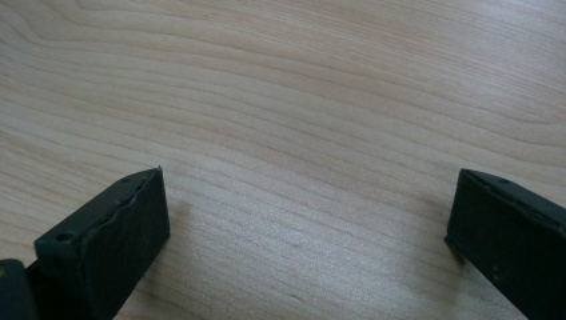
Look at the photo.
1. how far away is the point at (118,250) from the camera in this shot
62 mm.
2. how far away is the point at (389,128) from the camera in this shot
114 mm.
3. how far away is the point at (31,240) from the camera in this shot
96 mm.
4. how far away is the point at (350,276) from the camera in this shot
90 mm.
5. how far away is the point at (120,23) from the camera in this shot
143 mm.
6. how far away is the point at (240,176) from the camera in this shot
106 mm.
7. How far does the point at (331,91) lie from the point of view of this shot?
123 mm.
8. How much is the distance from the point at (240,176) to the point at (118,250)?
50 mm.
